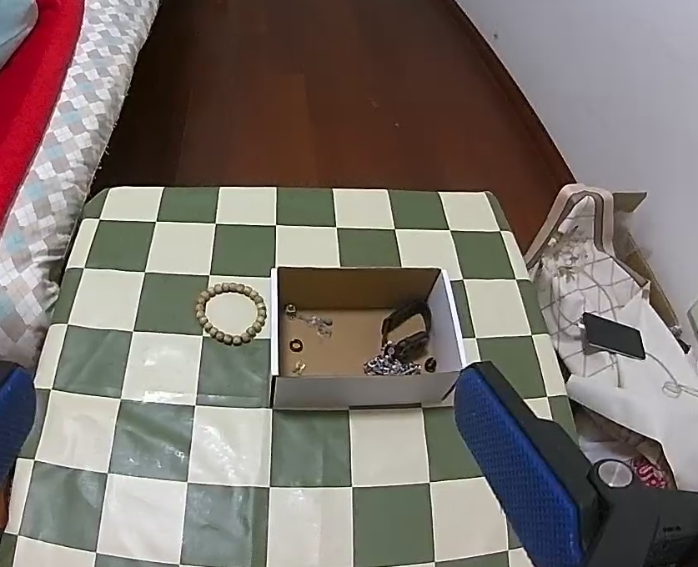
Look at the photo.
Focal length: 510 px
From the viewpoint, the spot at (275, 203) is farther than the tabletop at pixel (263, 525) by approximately 0.23 meters.
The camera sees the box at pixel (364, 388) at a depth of 0.47 meters.
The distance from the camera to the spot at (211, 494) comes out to 0.43 meters.
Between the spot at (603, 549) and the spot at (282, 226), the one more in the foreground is the spot at (603, 549).
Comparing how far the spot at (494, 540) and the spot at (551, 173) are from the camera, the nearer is the spot at (494, 540).
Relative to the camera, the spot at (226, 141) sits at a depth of 1.36 meters.
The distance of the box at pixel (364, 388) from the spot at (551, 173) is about 1.25 meters.
